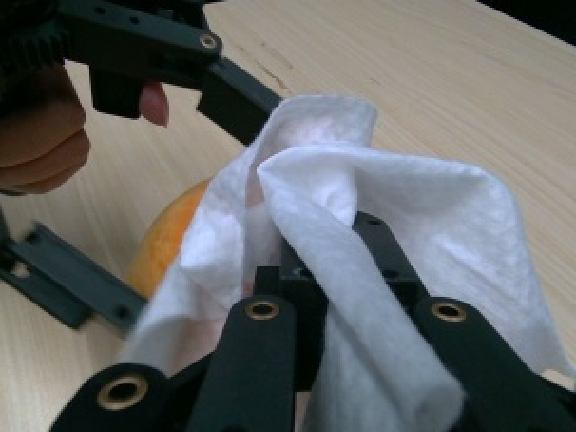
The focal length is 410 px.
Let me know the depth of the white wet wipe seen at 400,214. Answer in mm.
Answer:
119 millimetres
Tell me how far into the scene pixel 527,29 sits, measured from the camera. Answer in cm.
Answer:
47.9 centimetres
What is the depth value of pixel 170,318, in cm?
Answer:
9.3 centimetres
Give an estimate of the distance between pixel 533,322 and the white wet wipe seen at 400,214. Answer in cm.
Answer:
4.3 centimetres
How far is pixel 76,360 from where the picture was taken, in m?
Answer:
0.190 metres
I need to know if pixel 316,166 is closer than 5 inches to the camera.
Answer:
yes
